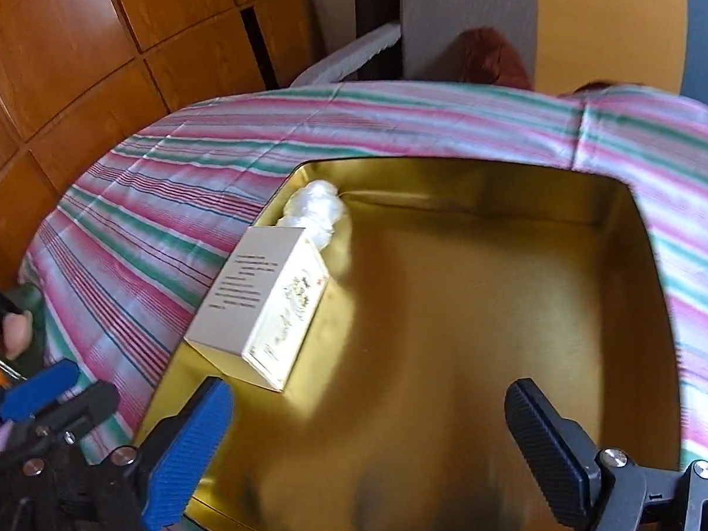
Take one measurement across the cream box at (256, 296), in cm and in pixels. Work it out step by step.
Real span ~ 7.0 cm
Edge pixels: (216, 279), (311, 319)
Span in pixels = sqrt((311 - 216)**2 + (319 - 279)**2) = 103 px
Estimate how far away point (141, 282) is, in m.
0.329
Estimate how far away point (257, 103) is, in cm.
56.5
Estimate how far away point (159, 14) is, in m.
0.662
